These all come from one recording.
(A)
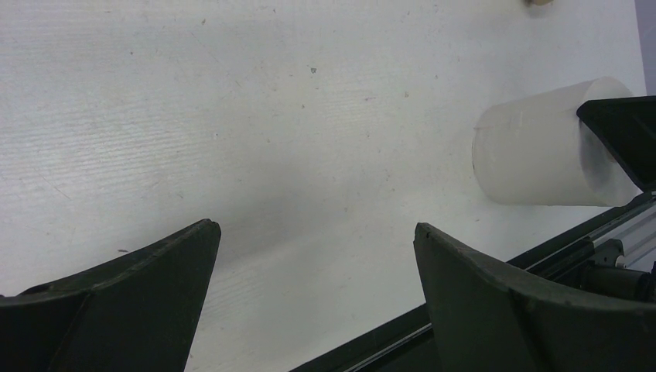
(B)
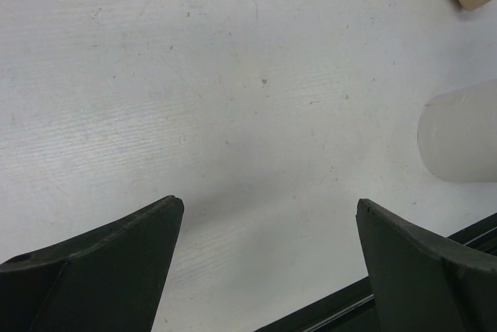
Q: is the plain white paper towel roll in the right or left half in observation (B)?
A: right
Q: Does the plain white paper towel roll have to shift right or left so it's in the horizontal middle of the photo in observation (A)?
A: left
